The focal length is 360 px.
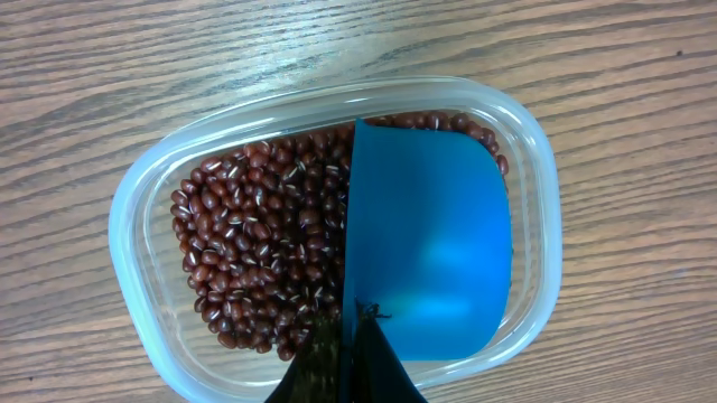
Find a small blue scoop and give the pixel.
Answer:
(431, 245)

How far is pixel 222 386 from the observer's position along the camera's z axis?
5.69 inches

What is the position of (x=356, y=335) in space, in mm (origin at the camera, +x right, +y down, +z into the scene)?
(0, 30, 80)

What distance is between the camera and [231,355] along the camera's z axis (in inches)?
8.50

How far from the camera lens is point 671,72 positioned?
0.195m

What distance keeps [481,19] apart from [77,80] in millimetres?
199

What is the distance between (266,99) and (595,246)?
209 millimetres

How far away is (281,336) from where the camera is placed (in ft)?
0.506

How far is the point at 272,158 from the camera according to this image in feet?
0.460

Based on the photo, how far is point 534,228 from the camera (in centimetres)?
13.9

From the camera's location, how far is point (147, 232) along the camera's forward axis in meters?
0.128

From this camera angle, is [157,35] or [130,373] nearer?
[157,35]

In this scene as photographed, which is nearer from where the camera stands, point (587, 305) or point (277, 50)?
point (277, 50)

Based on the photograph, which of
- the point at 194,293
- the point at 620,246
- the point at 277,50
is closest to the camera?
the point at 194,293

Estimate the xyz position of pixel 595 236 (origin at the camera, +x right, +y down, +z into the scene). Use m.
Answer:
(0.144, 0.022, 0.217)

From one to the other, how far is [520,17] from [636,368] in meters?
0.242

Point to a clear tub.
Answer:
(126, 218)

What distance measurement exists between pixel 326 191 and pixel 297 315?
0.175 ft

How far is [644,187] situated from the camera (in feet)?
0.693
